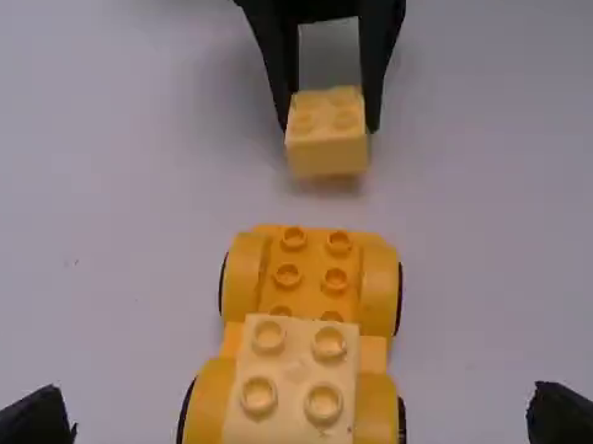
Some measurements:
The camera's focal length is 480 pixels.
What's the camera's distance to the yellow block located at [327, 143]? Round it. 19 cm
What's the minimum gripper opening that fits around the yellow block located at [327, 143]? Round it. 3 cm
